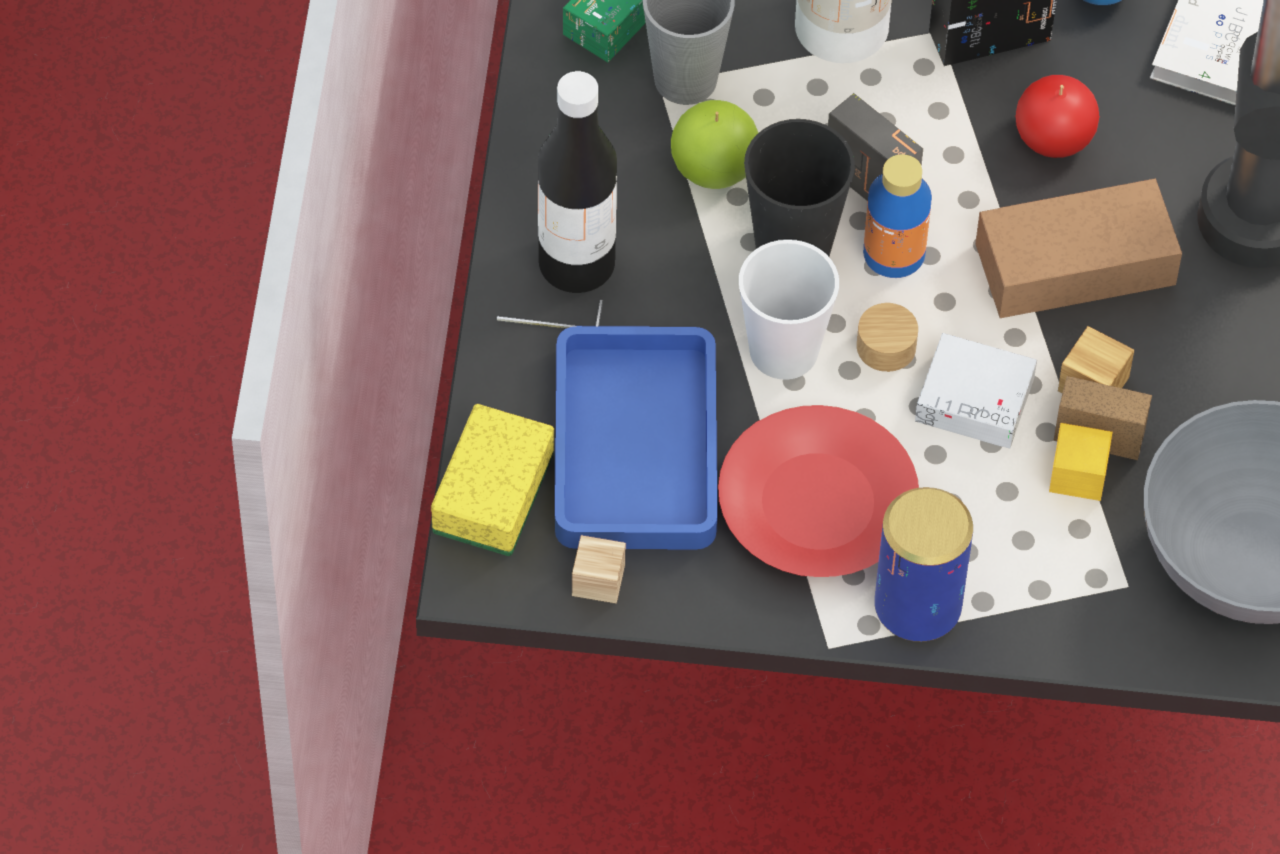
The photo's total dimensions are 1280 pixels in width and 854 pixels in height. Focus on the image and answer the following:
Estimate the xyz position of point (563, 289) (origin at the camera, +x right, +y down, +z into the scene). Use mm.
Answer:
(-60, -107, 3751)

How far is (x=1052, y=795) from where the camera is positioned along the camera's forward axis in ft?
14.927

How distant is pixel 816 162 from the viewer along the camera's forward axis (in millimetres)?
3732

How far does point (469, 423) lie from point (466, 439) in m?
0.014

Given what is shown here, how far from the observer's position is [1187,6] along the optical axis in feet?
12.740

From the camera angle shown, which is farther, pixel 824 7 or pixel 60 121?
pixel 60 121

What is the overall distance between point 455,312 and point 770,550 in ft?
4.143

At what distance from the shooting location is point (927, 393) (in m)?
3.675

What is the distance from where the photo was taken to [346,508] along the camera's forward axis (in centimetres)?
401.4

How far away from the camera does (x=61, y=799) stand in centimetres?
453.3

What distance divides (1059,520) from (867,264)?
271 mm

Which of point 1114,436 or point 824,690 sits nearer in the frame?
point 1114,436

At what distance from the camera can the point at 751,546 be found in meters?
3.610

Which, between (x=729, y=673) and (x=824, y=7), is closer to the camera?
(x=824, y=7)

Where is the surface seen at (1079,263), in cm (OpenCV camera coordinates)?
(33.9, -12.6, 371.7)

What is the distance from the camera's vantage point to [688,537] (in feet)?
11.865

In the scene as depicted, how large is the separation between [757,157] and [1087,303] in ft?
0.936
